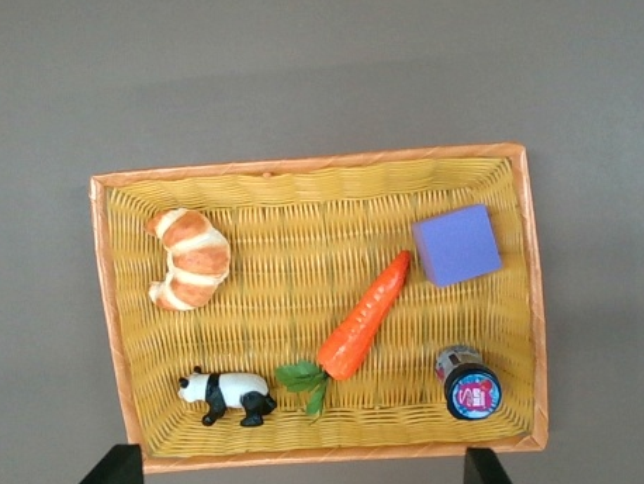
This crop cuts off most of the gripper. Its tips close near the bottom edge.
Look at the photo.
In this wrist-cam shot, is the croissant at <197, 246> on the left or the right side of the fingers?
Left.
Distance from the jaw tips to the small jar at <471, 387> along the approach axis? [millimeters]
306 mm.
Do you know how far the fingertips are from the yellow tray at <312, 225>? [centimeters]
40.1 cm.
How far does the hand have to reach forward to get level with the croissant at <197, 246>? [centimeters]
34.7 cm.
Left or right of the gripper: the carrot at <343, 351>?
Right.
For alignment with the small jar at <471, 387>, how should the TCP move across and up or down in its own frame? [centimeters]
Right: 12.6 cm, then down: 6.4 cm.
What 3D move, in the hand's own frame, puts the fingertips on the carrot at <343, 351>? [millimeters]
Right: 15 mm, then down: 43 mm, then forward: 356 mm.
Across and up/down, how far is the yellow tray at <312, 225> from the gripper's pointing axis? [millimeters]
Left: 15 mm, then up: 76 mm.
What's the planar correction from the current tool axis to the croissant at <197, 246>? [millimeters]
Left: 120 mm, then up: 56 mm.
